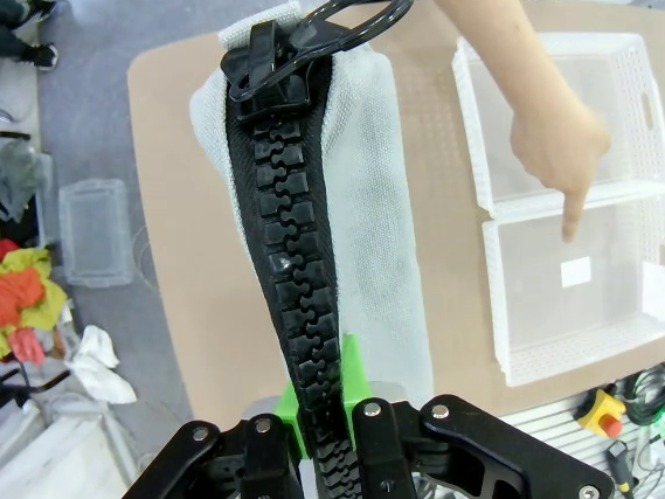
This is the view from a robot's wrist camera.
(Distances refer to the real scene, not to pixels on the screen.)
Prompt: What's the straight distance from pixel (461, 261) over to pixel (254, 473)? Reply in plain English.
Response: It's about 48.7 cm.

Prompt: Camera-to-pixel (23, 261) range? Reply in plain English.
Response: Roughly 125.7 cm.

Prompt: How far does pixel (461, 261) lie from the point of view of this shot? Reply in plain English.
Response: It's 53.8 cm away.

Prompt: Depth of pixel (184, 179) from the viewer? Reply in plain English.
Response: 52.6 cm.

